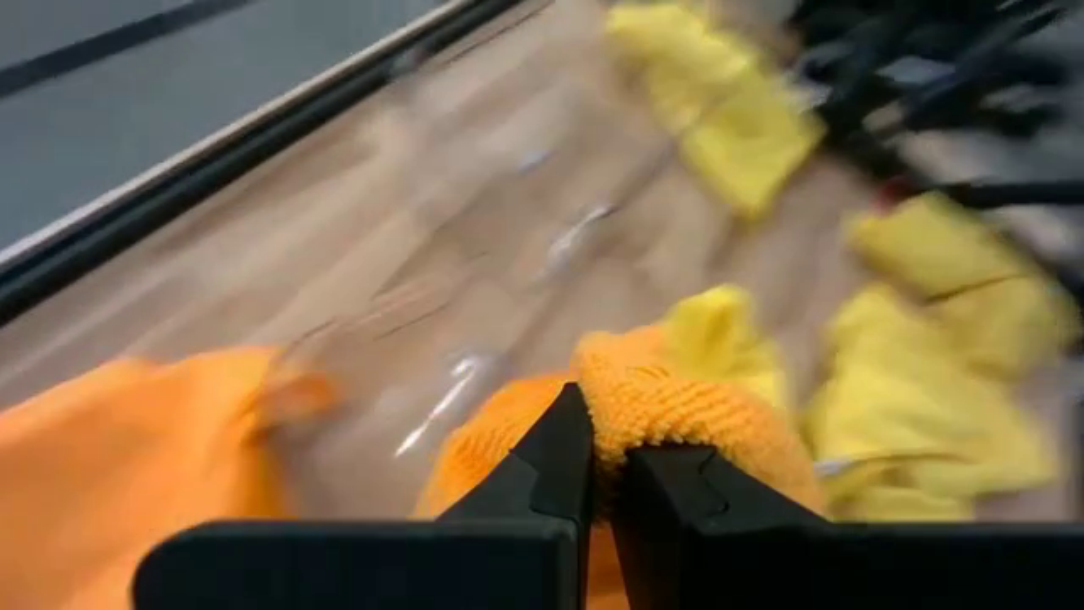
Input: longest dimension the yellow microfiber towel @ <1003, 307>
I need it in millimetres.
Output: It's about 208 mm long.
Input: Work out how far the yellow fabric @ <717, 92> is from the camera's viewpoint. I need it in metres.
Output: 0.573 m or so.
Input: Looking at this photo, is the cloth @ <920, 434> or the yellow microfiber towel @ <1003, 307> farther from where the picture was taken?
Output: It would be the yellow microfiber towel.
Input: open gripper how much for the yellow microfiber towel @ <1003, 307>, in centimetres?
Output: Looks like 10.2 cm.
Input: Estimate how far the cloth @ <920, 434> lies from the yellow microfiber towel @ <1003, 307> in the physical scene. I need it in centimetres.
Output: That's roughly 20.9 cm.
